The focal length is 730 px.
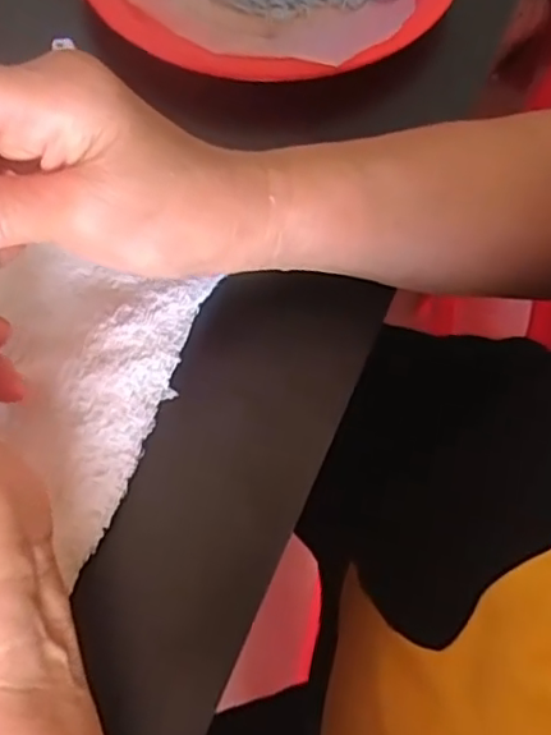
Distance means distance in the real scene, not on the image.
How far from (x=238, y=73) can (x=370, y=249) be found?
147 mm

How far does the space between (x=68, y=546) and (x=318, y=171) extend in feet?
0.565

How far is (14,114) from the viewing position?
207 millimetres

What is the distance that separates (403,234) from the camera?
291mm

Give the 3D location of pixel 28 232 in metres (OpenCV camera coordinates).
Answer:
(-0.081, -0.045, 0.229)

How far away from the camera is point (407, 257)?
299 millimetres

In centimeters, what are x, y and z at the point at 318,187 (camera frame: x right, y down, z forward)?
(1.6, -6.9, 26.7)

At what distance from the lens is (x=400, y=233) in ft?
0.953

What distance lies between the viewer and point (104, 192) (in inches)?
8.48

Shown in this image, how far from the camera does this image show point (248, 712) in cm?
52.8

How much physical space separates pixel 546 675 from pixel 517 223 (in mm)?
169

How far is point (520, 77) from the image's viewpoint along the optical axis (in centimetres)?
133.4

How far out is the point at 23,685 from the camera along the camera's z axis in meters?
0.212

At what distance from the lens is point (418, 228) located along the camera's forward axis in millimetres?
291

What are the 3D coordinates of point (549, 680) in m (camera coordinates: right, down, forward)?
(0.082, 0.092, 0.250)

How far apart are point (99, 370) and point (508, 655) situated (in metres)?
0.179
